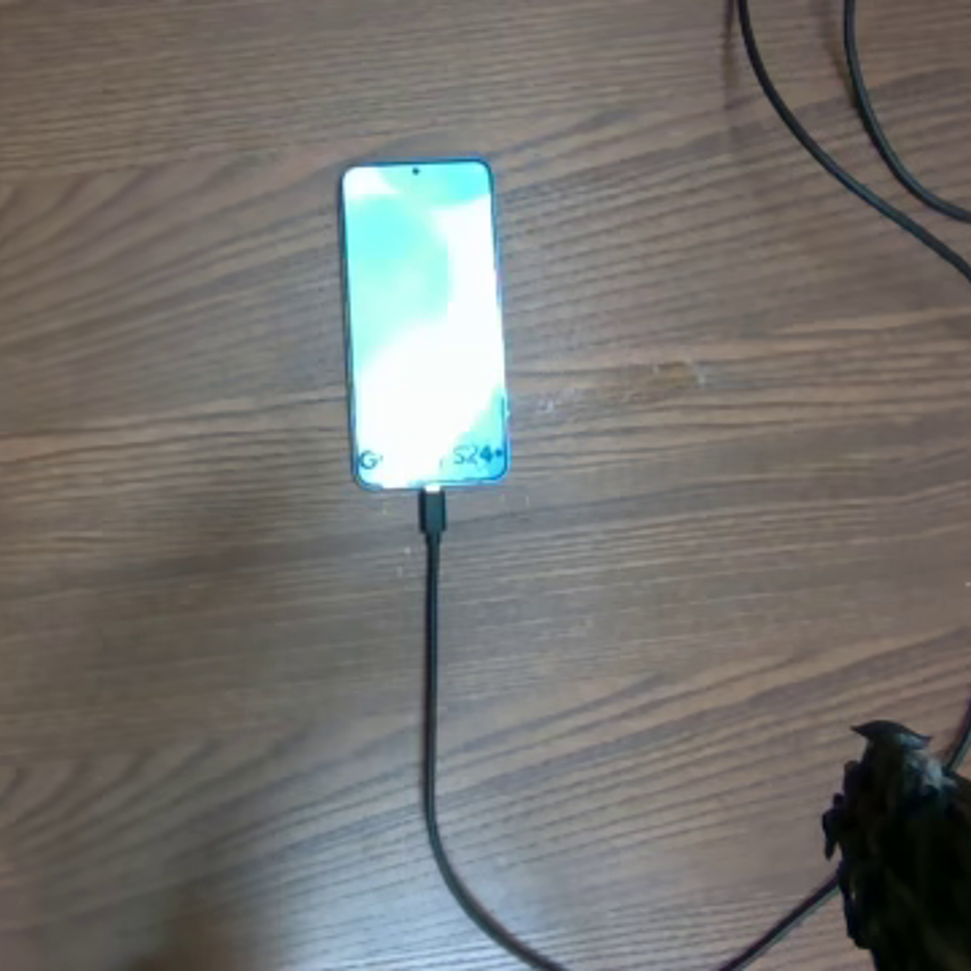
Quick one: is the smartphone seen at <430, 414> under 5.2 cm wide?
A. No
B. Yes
A
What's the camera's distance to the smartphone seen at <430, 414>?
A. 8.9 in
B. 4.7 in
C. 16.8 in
C
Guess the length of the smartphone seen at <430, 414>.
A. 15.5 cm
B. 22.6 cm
A
